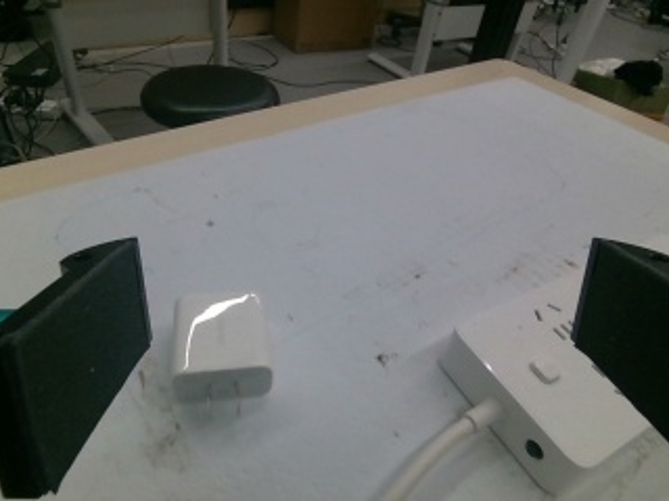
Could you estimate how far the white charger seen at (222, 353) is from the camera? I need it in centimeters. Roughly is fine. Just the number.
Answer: 21
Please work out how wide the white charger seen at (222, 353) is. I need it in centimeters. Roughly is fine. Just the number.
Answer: 4
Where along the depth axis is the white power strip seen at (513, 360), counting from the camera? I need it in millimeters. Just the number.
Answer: 227
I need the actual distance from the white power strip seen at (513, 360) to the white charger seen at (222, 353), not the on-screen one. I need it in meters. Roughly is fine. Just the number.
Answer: 0.14
